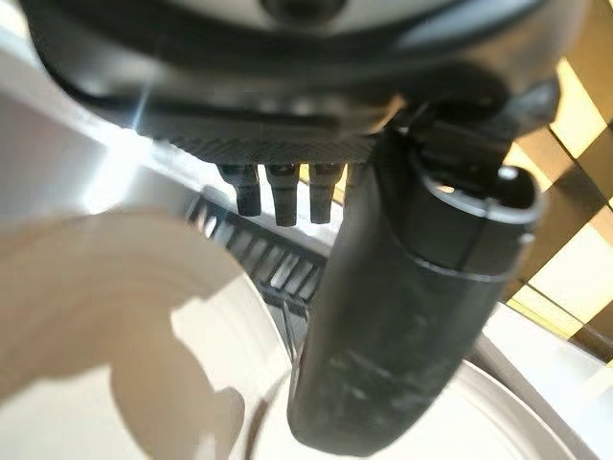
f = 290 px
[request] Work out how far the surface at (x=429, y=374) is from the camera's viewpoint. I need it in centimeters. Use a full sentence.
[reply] The surface at (x=429, y=374) is at a depth of 6.6 centimeters.
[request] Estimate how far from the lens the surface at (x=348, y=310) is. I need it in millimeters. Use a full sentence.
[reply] The camera sees the surface at (x=348, y=310) at a depth of 66 millimeters.
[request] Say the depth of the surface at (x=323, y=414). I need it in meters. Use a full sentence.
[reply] Seen from the camera, the surface at (x=323, y=414) lies at a depth of 0.085 meters.
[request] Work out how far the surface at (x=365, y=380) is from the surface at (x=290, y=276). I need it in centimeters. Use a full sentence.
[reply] The direct distance between the surface at (x=365, y=380) and the surface at (x=290, y=276) works out to 27.0 centimeters.
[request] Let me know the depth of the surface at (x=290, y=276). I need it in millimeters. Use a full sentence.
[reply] The z-distance from the camera to the surface at (x=290, y=276) is 338 millimeters.
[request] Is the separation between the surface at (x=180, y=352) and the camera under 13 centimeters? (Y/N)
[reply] N.
